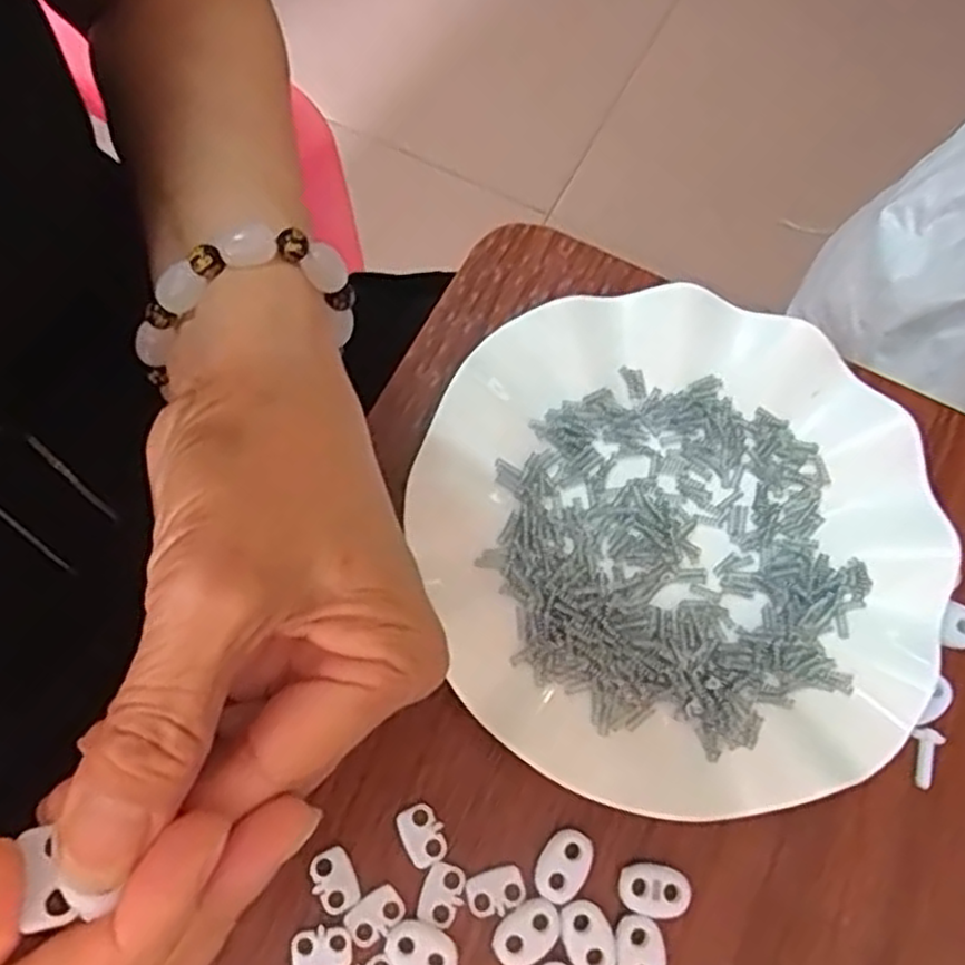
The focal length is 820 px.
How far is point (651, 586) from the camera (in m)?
0.283
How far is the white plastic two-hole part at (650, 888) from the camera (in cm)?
26.3
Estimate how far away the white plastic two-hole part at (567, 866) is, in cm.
26.5
